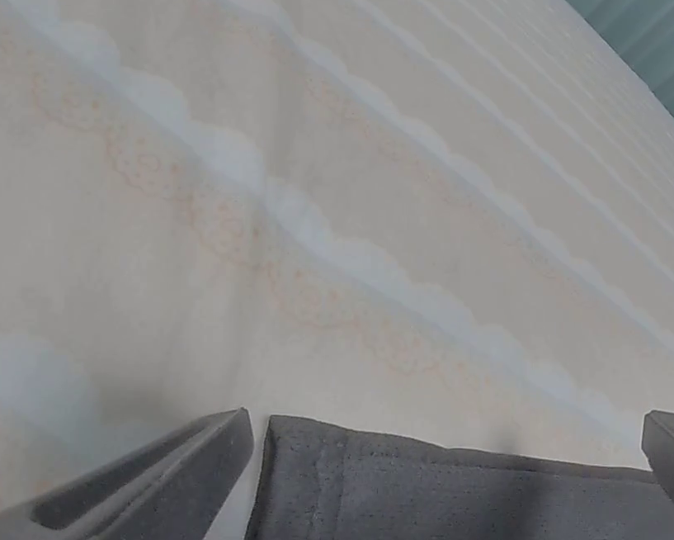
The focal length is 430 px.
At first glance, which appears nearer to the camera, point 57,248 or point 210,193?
point 57,248

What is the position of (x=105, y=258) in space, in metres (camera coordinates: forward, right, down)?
(0.098, -0.054, -0.002)

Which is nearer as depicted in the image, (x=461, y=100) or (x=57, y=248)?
(x=57, y=248)

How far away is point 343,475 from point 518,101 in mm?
275

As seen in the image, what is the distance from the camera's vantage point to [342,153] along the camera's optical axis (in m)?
0.154

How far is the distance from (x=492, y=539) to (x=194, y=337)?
8.9cm

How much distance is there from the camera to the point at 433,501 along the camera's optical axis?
98 millimetres

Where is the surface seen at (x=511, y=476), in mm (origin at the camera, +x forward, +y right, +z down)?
(109, 46, 60)

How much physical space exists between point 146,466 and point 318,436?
3.9 cm

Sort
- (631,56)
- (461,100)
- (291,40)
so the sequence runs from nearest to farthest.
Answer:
(291,40), (461,100), (631,56)

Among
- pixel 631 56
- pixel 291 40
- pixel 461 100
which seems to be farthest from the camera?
pixel 631 56

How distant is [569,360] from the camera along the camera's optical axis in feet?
0.531

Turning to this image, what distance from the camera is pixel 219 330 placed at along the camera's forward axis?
0.104 metres

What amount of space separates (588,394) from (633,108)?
0.620 meters

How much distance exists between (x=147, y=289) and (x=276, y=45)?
0.116 metres

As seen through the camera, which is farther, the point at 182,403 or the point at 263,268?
the point at 263,268

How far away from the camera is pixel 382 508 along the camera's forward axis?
0.094 metres

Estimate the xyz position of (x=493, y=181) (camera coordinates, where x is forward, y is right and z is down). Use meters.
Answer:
(0.199, 0.077, -0.044)

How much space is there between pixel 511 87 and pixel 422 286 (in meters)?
0.218

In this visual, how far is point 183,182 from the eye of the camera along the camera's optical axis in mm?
117

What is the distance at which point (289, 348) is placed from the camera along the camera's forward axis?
11.1cm

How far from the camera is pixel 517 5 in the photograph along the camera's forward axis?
1.498ft

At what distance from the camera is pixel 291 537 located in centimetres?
8.6
